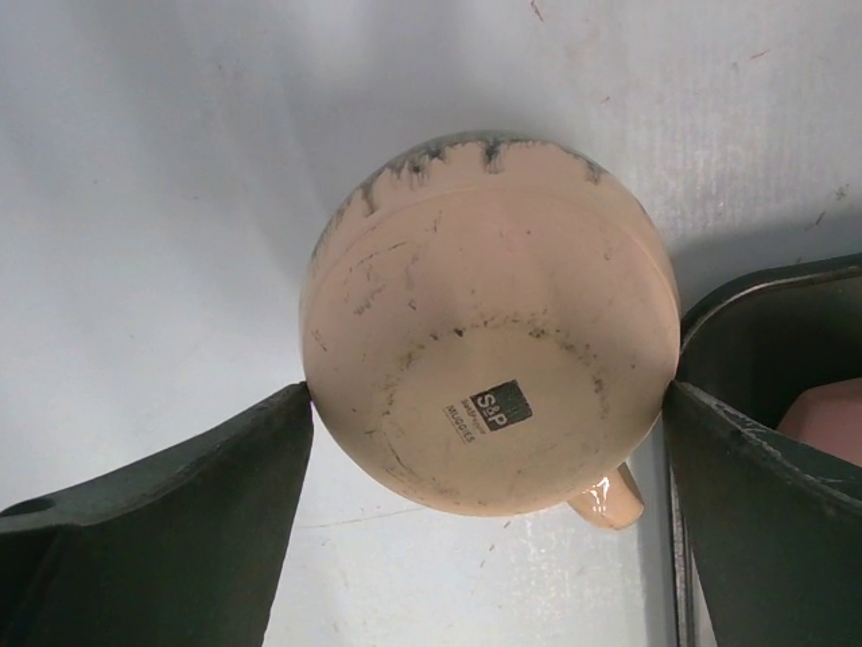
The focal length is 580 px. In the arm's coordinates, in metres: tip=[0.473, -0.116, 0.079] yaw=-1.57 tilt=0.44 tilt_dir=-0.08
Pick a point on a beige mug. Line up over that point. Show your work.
Beige mug: pixel (493, 336)
Going straight down, the gripper lands at: (489, 398)
Error right in the image ≈ 0.000 m
Error up in the image ≈ 0.029 m
Image right, in the arm's axes = (cos(yaw), sin(yaw)) = (cos(-1.57), sin(-1.57)) = (0.001, -1.000)
Image up, in the arm's axes = (-sin(yaw), cos(yaw)) = (1.000, 0.001)
Move = error right · image right + error up · image up = 0.000 · (0.001, -1.000) + 0.029 · (1.000, 0.001) = (0.029, 0.000) m
Goal = tip + move = (0.473, -0.116) + (0.029, 0.000) = (0.502, -0.116) m
Distance to move = √(0.029² + 0.000²) = 0.029 m
Lined up already (within 0.02 m)? 0.029 ≥ 0.02, so no
